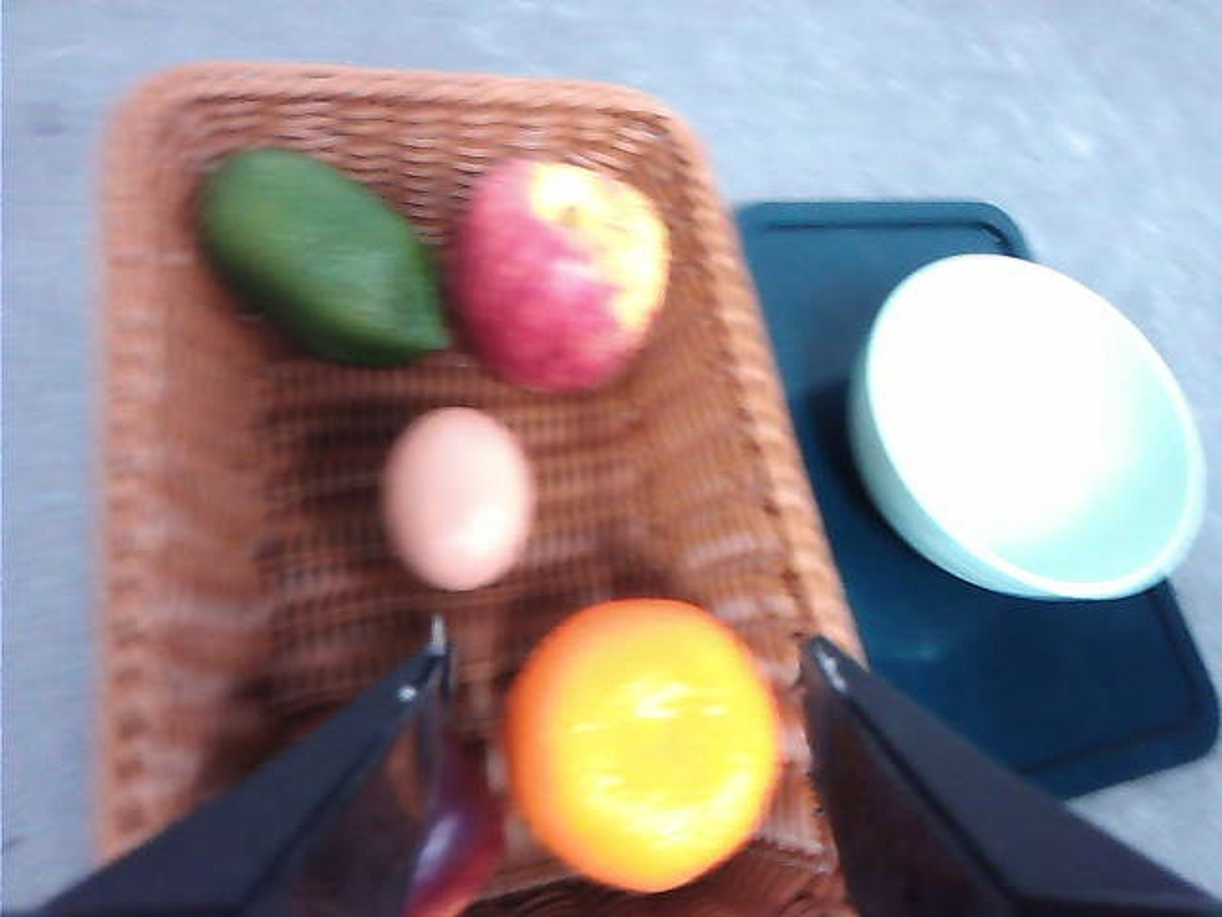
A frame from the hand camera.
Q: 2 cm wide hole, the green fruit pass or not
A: nope
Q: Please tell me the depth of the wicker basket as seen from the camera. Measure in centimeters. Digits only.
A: 21.8
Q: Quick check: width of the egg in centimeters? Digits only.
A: 4.6
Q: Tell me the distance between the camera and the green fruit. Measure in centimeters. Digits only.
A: 26.5
